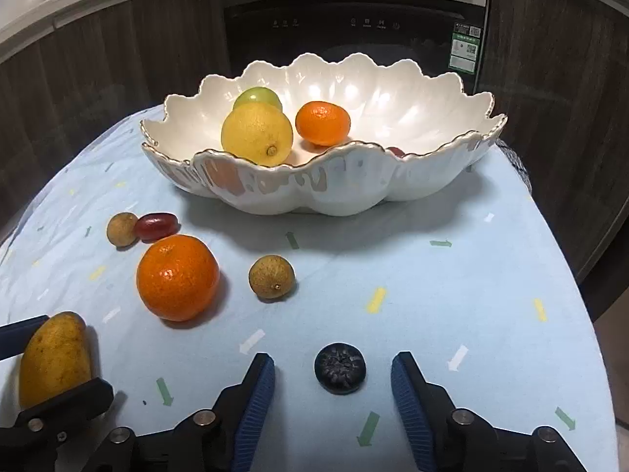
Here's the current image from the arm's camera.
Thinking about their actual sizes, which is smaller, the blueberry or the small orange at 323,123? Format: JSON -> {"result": "blueberry"}
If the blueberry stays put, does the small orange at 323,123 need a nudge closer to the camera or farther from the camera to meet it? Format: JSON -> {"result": "closer"}
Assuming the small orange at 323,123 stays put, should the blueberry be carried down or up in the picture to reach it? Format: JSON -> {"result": "up"}
